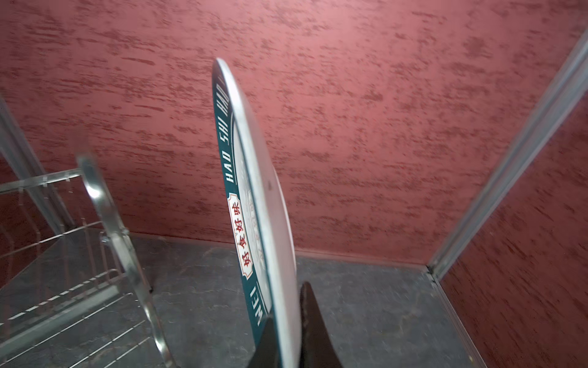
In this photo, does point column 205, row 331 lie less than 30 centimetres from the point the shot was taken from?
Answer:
Nope
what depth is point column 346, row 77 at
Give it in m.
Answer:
0.407 metres
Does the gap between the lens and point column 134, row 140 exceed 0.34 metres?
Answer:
Yep
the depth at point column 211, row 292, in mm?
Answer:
530 millimetres
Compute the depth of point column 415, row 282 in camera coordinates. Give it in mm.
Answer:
618 millimetres
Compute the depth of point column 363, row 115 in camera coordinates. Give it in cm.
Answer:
44.5 centimetres
